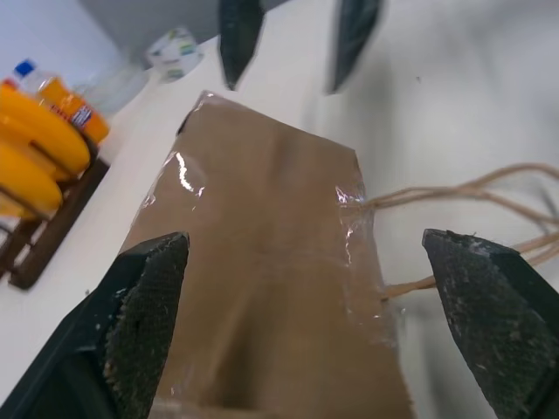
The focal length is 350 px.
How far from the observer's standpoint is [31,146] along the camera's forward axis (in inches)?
16.81

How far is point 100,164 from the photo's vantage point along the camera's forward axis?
496mm

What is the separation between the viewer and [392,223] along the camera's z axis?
0.210m

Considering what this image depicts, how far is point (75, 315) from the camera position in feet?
0.204

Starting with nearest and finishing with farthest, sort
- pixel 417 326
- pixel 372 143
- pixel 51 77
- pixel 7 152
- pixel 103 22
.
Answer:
pixel 417 326
pixel 372 143
pixel 7 152
pixel 51 77
pixel 103 22

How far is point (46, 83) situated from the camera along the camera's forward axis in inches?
20.80

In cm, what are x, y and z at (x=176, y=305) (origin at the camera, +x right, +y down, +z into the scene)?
(-2.8, 2.6, 9.4)

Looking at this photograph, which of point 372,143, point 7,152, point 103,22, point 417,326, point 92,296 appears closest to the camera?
point 92,296

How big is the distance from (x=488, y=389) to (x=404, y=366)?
8.9 cm

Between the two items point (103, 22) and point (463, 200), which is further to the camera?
point (103, 22)

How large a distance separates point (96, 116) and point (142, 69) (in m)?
0.183

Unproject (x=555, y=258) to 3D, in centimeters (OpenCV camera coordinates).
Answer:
(12.8, 2.2, 15.8)

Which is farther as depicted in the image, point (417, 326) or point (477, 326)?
point (417, 326)

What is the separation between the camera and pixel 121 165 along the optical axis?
490 mm

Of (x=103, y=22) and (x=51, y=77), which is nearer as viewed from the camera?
(x=51, y=77)

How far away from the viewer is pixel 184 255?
3.98 inches

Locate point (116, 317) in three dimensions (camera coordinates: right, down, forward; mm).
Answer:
(-29, 19, 61)

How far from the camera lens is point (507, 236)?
173 mm

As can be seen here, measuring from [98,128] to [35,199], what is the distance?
0.214m

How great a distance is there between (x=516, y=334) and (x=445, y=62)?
0.281 meters

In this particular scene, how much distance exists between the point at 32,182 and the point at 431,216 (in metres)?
0.425

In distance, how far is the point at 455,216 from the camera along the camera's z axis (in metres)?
0.194

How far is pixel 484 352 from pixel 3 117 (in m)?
0.509
